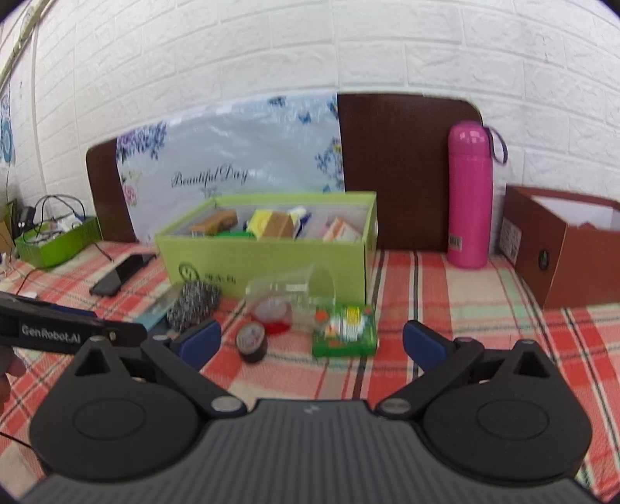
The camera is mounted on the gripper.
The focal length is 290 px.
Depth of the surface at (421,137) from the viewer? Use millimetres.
365 millimetres.
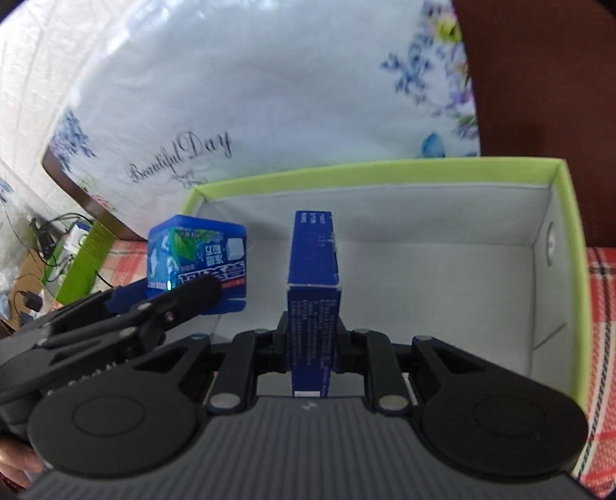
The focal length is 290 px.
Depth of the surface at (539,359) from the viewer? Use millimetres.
136 millimetres.
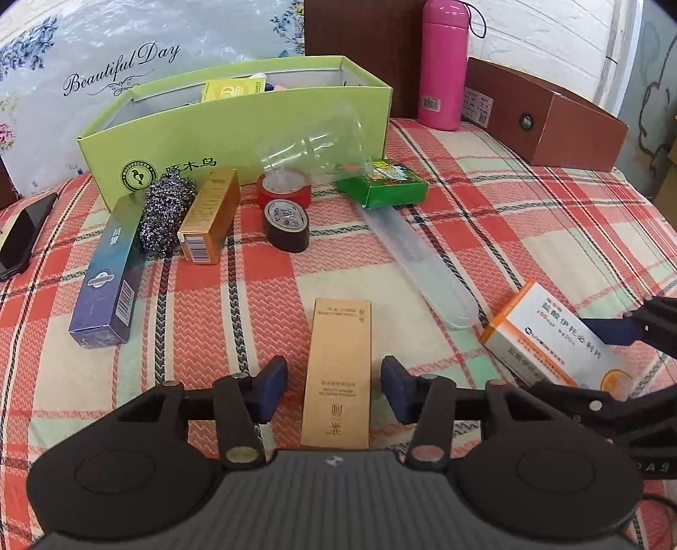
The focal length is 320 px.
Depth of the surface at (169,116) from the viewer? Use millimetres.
196 millimetres.
